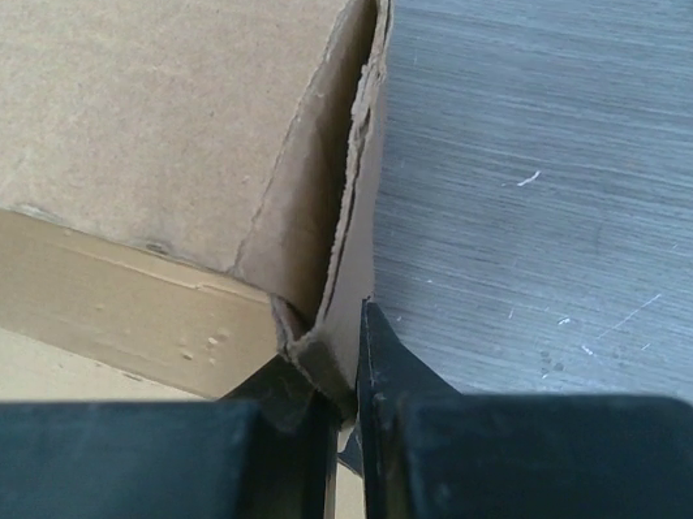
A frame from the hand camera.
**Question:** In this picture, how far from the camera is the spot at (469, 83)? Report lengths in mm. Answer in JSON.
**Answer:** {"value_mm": 261}

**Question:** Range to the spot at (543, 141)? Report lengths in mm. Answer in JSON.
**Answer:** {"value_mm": 253}

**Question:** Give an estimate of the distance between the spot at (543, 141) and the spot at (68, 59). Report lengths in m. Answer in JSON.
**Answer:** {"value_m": 0.226}

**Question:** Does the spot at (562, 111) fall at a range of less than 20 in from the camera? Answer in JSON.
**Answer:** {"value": true}

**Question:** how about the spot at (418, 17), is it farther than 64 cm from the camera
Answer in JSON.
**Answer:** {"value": false}

